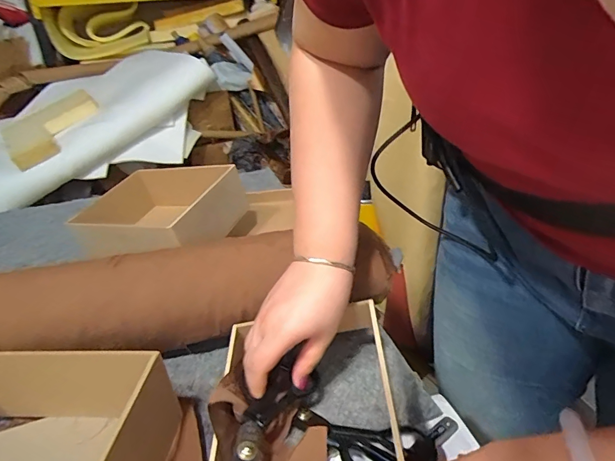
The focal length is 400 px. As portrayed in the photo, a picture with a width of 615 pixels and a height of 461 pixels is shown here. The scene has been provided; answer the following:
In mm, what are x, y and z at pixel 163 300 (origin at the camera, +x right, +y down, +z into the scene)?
(-160, 78, 439)

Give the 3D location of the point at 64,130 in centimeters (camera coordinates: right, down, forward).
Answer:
(-88.3, -36.3, 142.3)

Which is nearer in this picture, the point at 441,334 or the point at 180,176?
the point at 441,334

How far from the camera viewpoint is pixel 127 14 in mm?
1919

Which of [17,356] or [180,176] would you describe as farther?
[180,176]

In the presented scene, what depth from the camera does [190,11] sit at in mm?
1767

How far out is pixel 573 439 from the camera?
0.263m

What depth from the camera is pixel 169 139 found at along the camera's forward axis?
154.3 centimetres

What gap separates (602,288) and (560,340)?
0.128 meters

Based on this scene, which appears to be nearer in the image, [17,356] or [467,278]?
[17,356]

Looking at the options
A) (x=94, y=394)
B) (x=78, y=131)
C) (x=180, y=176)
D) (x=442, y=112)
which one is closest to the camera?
(x=442, y=112)

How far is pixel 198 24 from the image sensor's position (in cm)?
173.6

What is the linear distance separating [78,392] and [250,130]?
1.659 metres

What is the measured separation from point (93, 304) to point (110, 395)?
0.347 ft

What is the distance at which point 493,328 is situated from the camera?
47.0 cm

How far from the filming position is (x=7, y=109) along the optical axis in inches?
57.08

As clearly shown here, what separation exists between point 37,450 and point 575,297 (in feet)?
1.724

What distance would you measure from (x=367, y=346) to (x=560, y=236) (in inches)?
9.96

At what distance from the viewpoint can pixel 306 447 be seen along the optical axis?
0.377m

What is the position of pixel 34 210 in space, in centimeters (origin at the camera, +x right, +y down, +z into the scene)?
(-57.6, -4.3, 82.2)

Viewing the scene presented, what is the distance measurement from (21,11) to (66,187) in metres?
0.627

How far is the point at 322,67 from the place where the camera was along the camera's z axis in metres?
0.403

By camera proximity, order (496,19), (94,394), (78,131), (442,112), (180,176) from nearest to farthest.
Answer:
(496,19) → (442,112) → (94,394) → (180,176) → (78,131)
